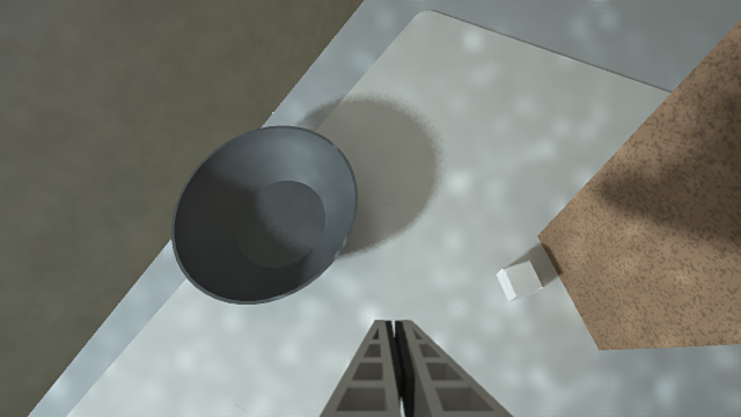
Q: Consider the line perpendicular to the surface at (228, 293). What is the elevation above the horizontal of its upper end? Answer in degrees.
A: 33 degrees.
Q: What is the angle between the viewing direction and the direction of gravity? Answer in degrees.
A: 25 degrees.
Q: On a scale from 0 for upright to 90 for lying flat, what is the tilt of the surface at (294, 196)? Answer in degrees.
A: 90 degrees.
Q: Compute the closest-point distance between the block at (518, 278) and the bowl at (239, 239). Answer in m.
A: 0.107 m.
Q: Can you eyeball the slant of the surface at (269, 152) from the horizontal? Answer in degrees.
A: 46 degrees.
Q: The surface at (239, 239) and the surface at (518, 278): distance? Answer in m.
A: 0.219 m.
